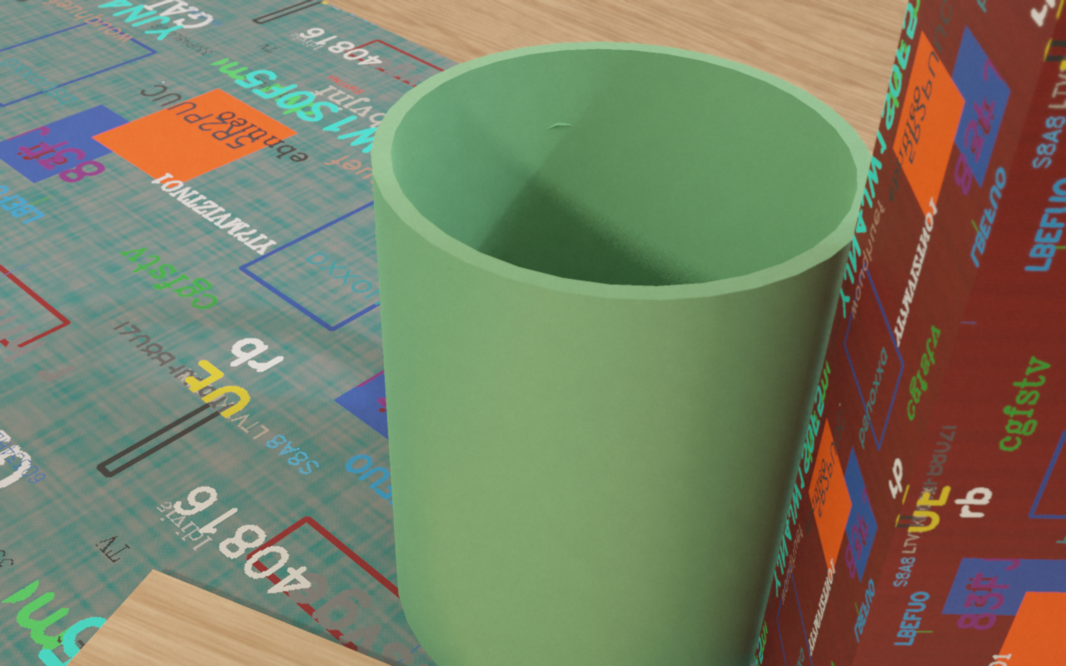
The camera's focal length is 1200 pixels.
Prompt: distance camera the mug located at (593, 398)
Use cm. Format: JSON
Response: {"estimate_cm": 16.6}

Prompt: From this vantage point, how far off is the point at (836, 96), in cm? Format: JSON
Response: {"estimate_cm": 190.4}

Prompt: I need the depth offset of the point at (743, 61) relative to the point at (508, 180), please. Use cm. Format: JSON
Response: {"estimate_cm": 176.9}

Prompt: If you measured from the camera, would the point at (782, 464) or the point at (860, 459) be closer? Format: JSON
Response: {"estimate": "point at (860, 459)"}

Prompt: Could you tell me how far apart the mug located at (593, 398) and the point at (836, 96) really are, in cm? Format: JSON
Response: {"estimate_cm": 184.2}

